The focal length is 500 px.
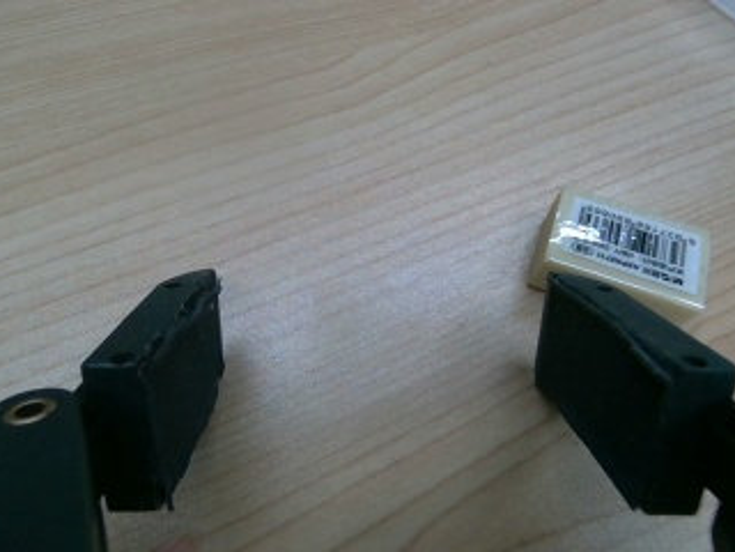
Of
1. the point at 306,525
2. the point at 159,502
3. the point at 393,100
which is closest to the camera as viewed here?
the point at 159,502

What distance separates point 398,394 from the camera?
0.344 ft

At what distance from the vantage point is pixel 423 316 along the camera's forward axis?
0.114 m

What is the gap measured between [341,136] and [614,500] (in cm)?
10.7

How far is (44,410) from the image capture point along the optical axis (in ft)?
0.194

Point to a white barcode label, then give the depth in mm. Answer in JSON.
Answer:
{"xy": [621, 244], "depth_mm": 111}

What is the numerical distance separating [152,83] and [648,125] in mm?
147

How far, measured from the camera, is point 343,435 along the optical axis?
10.0cm

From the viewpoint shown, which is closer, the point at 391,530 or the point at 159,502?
the point at 159,502

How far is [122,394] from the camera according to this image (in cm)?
6.2

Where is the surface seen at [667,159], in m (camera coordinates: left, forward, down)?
(-0.082, 0.142, -0.032)

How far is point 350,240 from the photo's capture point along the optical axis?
12.3 cm

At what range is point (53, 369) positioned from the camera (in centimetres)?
10.2

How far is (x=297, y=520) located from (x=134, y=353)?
0.049 meters

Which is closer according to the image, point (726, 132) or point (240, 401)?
point (240, 401)

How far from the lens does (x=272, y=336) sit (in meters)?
0.109

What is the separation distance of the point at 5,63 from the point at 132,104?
0.157ft

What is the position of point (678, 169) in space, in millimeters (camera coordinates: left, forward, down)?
(-84, 141, -29)
